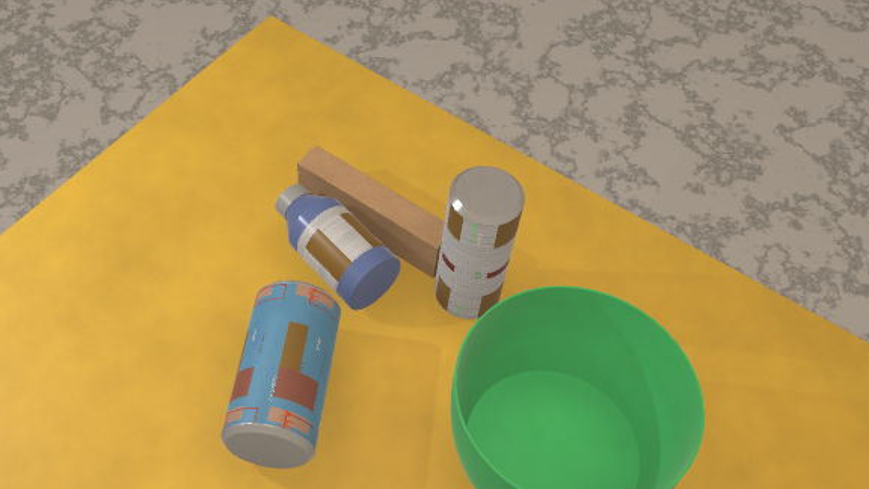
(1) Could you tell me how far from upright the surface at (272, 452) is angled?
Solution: 0°
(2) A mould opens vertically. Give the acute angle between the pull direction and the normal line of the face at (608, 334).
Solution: 83°
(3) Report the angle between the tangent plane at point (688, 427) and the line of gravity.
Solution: 3°
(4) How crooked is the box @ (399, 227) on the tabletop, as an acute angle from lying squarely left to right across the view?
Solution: 34°
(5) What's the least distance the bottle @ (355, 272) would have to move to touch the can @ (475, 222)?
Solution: 2.9 cm
